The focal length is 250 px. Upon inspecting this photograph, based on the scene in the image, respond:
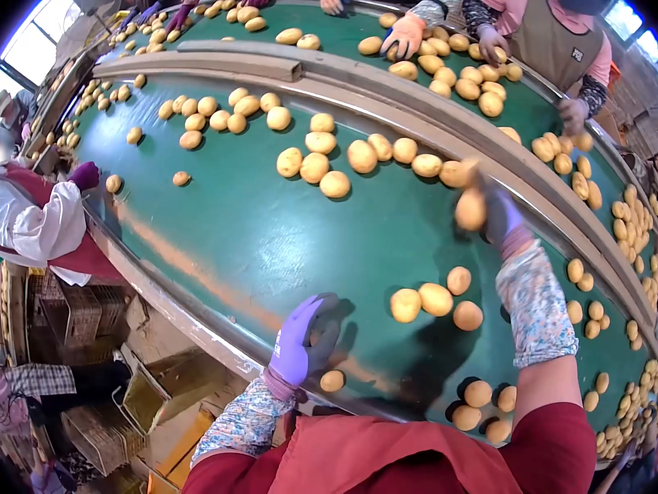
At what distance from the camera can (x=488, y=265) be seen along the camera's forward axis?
17.16 inches

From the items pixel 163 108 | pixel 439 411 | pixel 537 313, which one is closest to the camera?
pixel 537 313

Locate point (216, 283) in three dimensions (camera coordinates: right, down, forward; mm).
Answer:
(-225, 71, 468)

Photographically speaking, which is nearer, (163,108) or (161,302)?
(161,302)

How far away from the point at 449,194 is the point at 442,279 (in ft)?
0.559

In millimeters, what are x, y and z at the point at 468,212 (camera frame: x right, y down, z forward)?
(220, -57, 356)

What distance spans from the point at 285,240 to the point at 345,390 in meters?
0.301

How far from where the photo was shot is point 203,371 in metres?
0.889

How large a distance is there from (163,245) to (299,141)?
0.383 metres

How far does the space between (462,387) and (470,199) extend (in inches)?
14.00

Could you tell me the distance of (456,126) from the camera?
1.339 feet

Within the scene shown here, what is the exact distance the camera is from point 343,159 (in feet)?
1.614

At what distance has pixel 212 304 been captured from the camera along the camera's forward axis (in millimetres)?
460

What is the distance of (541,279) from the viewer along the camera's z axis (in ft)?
0.801

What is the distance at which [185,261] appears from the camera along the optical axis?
47.2cm

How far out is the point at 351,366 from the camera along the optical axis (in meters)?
0.417

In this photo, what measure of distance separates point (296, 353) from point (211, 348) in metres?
0.193

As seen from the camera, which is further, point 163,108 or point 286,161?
point 163,108

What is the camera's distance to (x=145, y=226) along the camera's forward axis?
501 millimetres

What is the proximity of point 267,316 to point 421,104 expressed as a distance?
0.504 meters

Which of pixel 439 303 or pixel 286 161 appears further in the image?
pixel 286 161

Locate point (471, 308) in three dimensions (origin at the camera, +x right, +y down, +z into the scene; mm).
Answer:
(251, 106, 384)

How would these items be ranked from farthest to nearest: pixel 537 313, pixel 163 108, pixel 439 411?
pixel 163 108, pixel 439 411, pixel 537 313
